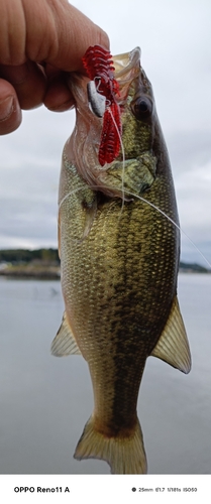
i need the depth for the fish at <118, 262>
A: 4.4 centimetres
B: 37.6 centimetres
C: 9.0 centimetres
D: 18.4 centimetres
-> B
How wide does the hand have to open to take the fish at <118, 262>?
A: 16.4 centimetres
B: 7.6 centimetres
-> B
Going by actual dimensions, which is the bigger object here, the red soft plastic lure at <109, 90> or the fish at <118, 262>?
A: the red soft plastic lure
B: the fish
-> B
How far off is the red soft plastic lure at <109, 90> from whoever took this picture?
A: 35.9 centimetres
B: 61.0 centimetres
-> A
